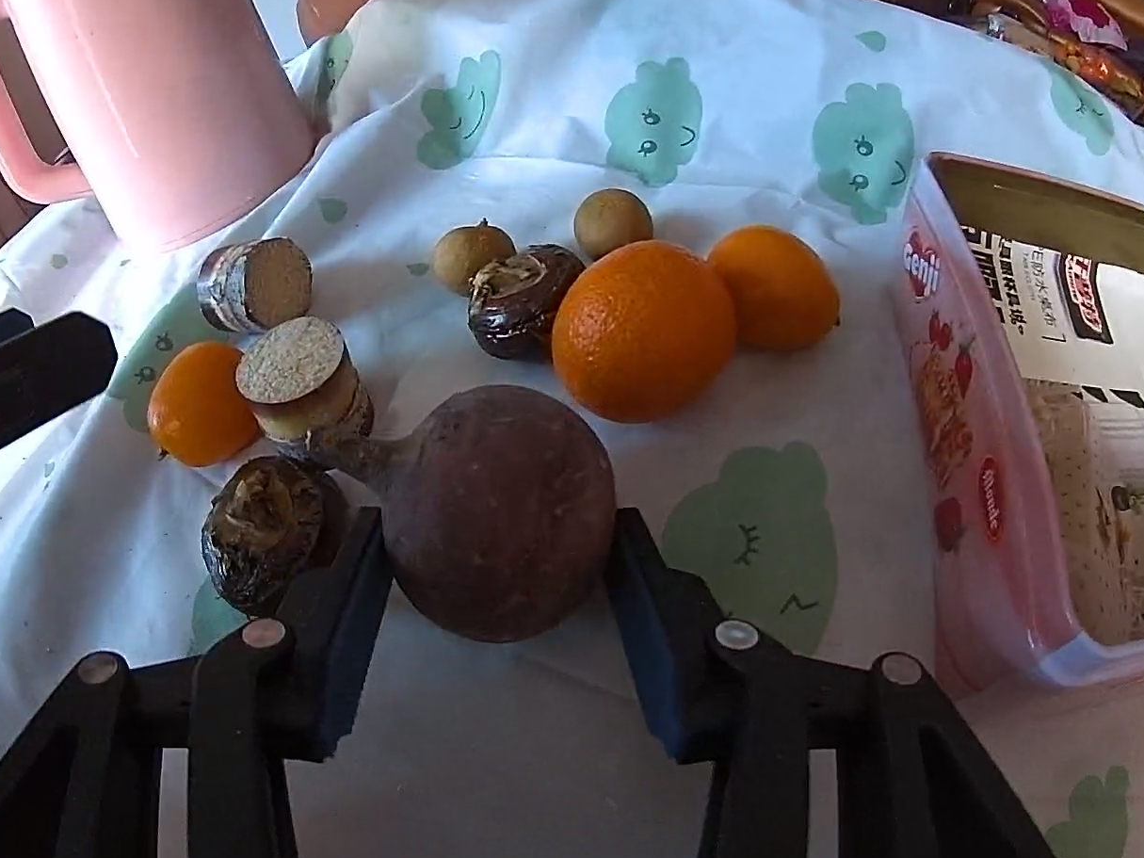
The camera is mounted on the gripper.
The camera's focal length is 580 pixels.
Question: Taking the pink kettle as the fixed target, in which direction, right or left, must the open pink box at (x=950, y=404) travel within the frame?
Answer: left

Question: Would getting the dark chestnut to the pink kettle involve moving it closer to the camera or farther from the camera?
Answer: farther

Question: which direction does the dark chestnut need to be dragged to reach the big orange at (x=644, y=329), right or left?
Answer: right

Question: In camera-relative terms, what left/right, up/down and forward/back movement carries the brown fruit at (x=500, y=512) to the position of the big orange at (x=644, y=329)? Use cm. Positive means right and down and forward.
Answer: +3.1, -3.2, +2.9

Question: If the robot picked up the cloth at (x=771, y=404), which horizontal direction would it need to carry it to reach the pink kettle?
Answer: left

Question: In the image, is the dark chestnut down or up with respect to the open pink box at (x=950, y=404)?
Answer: down

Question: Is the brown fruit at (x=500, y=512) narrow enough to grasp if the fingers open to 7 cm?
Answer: yes

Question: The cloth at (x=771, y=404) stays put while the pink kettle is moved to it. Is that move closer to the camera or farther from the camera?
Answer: closer

